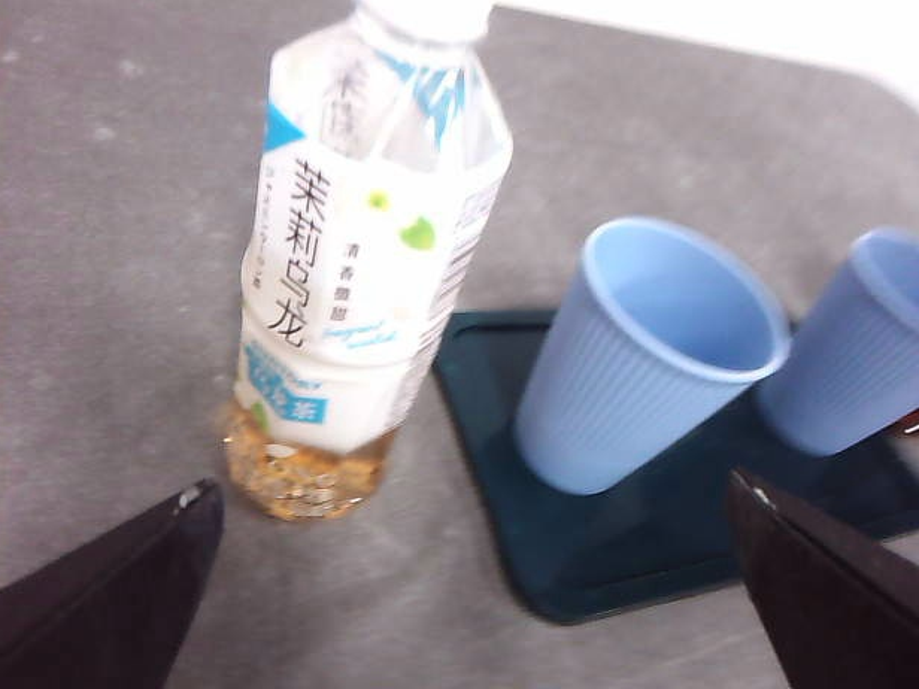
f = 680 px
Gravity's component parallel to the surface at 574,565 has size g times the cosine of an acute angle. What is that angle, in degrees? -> 88
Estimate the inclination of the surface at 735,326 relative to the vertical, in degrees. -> 14
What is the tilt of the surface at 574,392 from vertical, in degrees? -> 6
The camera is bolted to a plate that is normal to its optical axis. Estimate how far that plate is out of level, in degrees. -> 44
